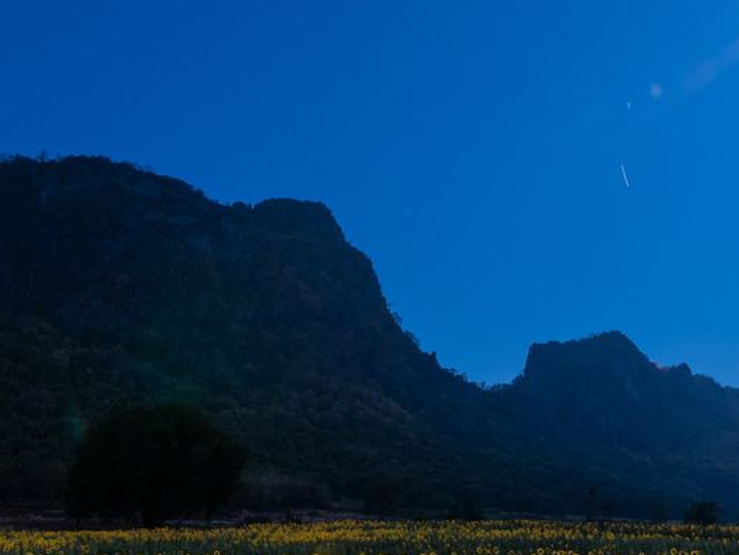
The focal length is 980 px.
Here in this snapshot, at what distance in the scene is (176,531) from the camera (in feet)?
121

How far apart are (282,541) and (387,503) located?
49.9m

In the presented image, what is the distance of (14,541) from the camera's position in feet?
89.4

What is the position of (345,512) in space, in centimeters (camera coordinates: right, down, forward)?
(-97, 1669, 7500)

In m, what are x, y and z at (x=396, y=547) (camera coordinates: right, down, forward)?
(0.95, 6.88, 26.71)

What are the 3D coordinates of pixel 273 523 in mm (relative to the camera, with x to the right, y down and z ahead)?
(-3809, 10791, 47018)

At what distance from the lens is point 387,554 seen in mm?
24154

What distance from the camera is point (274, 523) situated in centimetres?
4737

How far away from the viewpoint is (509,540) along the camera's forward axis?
96.6 feet

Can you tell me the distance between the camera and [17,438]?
288ft

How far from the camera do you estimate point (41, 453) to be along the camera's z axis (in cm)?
8481

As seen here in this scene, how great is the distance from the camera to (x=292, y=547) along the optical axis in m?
24.8

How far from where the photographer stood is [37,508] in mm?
72373
